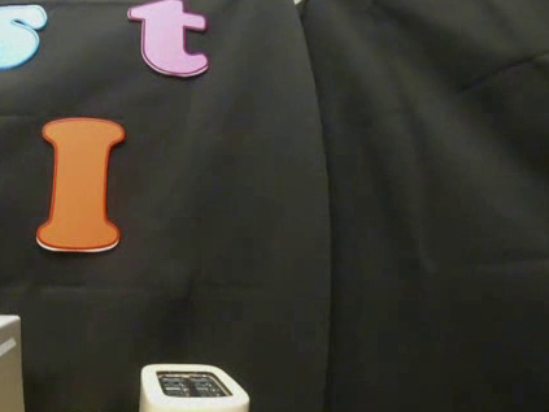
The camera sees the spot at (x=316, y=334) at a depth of 80.1 centimeters.
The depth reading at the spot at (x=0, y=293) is 59.9 centimeters.
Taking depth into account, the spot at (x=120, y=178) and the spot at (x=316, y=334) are 51.7 centimeters apart.
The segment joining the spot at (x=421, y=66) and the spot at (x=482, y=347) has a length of 60.3 centimeters.
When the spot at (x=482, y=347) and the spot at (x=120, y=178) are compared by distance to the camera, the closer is the spot at (x=482, y=347).
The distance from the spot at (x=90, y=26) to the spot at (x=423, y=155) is 75.5 centimeters.
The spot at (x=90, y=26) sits 80.0 centimeters from the camera.
